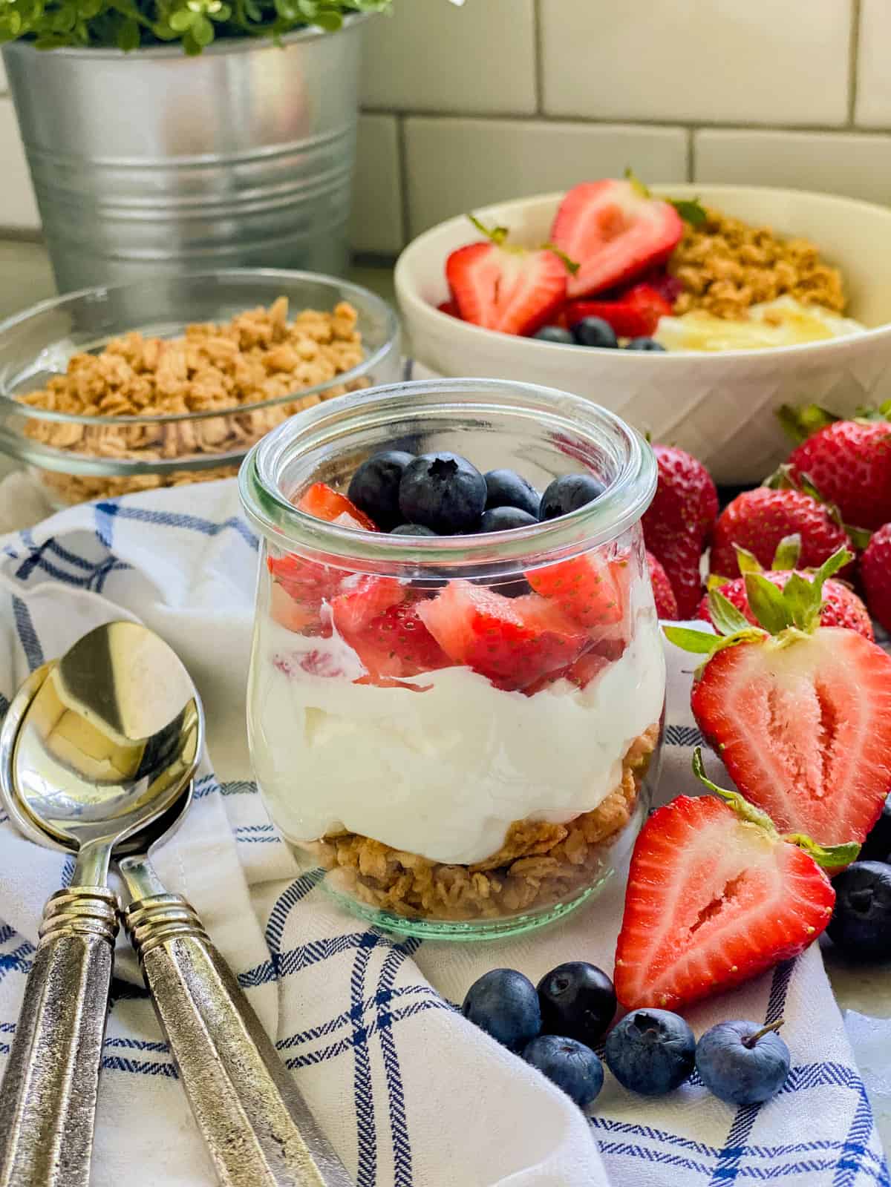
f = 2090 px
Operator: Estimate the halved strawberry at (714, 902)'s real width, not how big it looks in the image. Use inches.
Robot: 1.2 inches.
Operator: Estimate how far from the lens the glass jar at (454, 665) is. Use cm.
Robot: 33.2 centimetres.
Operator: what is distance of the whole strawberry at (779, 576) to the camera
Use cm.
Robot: 40.8 centimetres.
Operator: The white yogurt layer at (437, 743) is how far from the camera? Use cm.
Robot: 33.6 centimetres.
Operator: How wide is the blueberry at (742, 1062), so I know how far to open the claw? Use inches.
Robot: 0.6 inches.
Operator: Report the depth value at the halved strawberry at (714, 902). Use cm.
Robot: 34.5 centimetres.
